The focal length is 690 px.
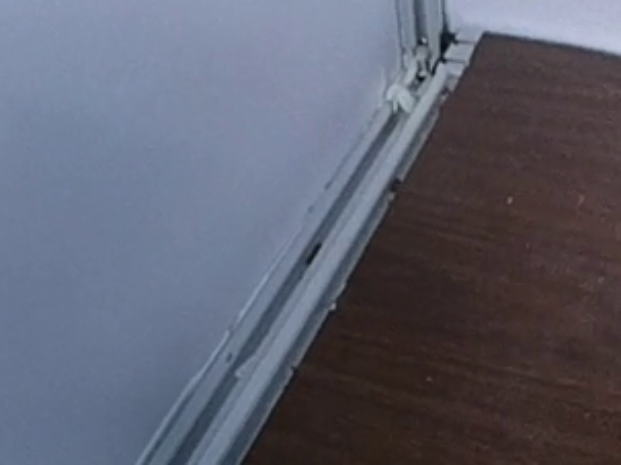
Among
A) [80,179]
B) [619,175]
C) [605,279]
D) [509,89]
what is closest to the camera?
[80,179]

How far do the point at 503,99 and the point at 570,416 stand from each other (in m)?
0.229

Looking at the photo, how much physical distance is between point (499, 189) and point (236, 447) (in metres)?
0.191

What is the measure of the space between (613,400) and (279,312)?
0.183 metres

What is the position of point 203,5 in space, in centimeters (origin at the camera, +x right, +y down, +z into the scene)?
(-4.6, -10.3, 29.6)

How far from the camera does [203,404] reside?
0.334m

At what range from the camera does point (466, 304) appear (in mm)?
302

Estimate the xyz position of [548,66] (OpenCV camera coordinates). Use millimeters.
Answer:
(162, -116, 446)

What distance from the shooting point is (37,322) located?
0.240 meters

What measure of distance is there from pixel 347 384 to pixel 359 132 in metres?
0.234

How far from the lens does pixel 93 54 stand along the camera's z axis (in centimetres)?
24.3

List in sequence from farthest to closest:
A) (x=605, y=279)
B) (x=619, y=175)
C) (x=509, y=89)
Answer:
(x=509, y=89) > (x=619, y=175) > (x=605, y=279)

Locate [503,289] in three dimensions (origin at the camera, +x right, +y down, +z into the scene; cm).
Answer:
(8.8, 2.5, 30.5)

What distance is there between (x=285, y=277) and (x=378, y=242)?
0.238 ft

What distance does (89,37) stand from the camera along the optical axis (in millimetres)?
239

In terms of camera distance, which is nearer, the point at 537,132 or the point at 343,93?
the point at 537,132

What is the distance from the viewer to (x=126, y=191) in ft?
0.901

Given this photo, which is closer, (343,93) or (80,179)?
(80,179)

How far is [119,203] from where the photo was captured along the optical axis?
27.1cm

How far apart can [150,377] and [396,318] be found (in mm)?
117

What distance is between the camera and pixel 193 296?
331 millimetres

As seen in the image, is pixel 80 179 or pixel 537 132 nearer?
pixel 80 179

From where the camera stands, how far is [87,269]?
10.25 inches
